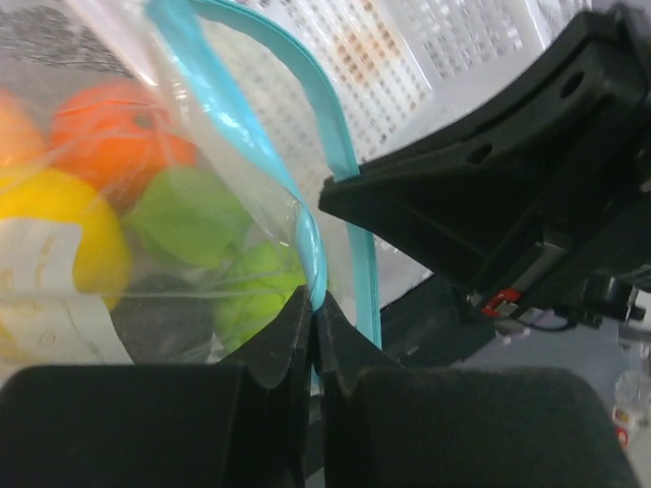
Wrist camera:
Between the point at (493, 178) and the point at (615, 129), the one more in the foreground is the point at (615, 129).
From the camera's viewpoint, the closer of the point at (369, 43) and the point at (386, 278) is the point at (369, 43).
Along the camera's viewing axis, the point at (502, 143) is 129 millimeters out.
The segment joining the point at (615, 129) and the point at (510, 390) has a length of 109 millimeters.
